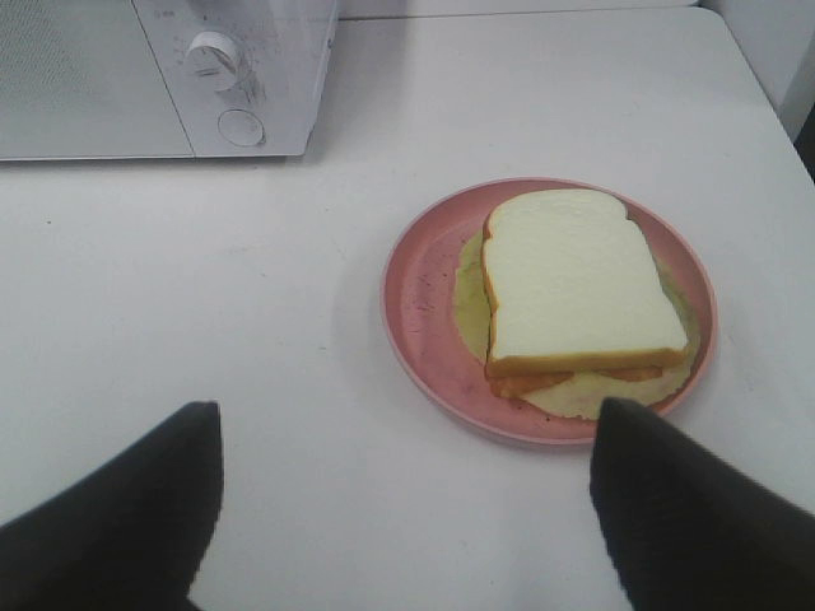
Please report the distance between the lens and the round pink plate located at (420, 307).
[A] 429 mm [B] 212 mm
A
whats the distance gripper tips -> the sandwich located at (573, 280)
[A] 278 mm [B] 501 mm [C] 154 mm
A
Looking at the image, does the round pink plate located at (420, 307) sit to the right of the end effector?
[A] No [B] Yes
B
